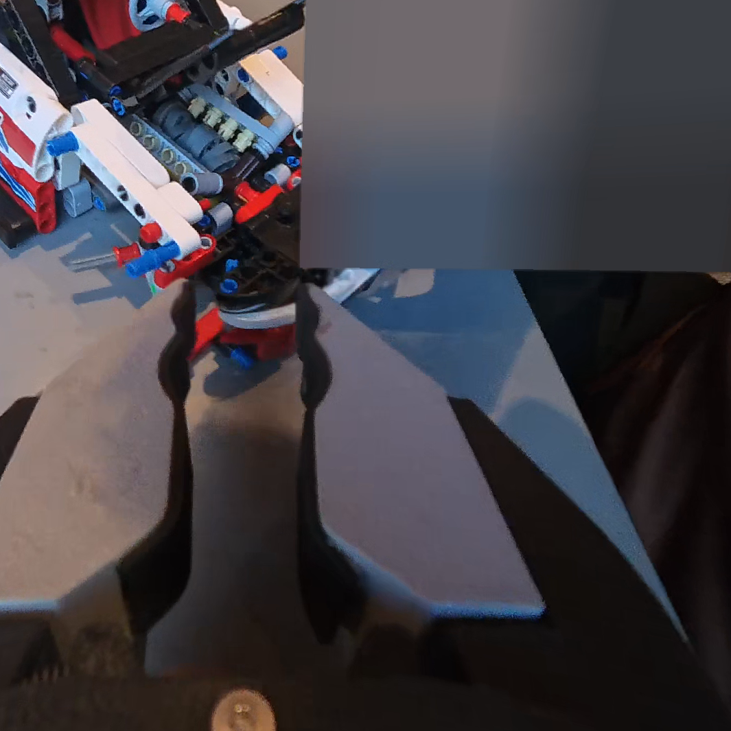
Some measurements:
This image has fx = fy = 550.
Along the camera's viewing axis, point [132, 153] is 16 centimeters out.
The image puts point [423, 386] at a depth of 10 centimeters.
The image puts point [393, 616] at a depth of 7 centimeters.
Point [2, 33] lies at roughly 16 centimeters from the camera.
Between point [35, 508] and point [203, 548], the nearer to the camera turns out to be point [35, 508].
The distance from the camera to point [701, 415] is 22 centimeters.
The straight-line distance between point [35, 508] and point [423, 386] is 7 centimeters.
